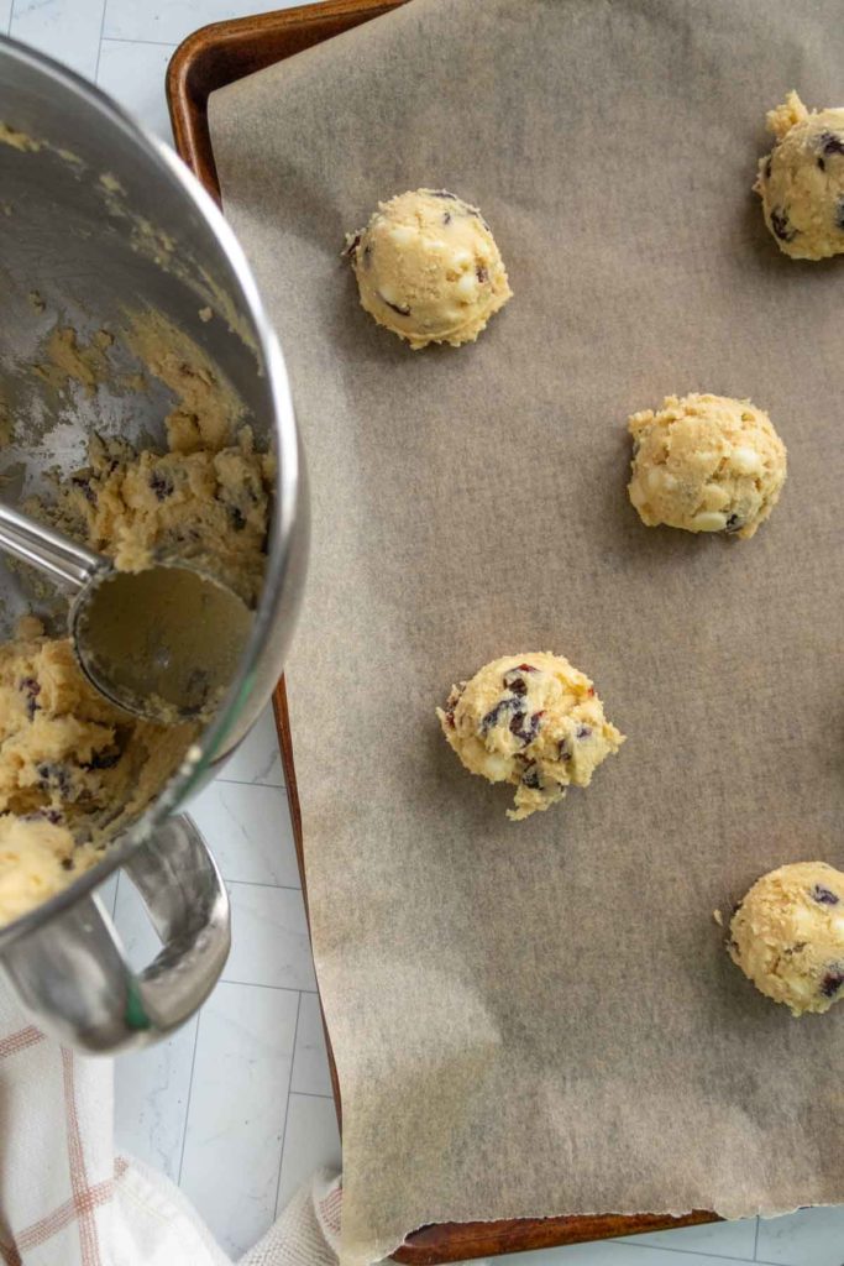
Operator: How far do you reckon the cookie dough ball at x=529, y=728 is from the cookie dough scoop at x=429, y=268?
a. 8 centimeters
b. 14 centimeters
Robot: b
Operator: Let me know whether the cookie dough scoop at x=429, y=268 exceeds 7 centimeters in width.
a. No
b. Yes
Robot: a
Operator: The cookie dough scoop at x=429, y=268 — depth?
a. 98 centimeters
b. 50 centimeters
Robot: b
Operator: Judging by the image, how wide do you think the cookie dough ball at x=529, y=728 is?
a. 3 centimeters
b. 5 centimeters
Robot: b
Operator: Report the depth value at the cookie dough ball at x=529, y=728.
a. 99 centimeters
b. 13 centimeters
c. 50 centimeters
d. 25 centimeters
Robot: c
